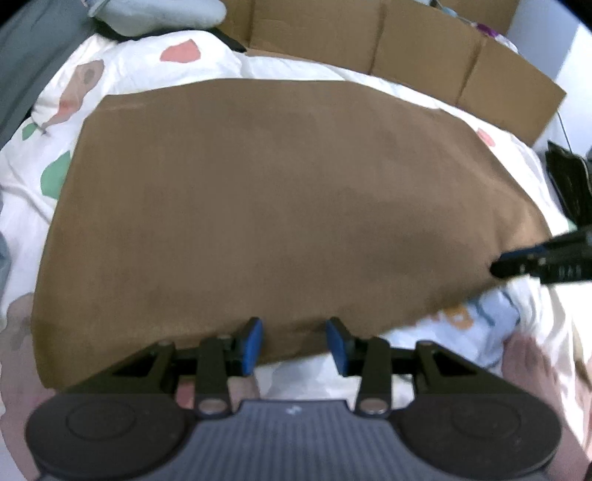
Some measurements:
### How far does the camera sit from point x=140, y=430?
It's roughly 4cm from the lens.

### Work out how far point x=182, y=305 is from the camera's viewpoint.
I'd say 15cm.

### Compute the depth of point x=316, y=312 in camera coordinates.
Roughly 16cm from the viewpoint.

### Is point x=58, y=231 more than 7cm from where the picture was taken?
Yep.

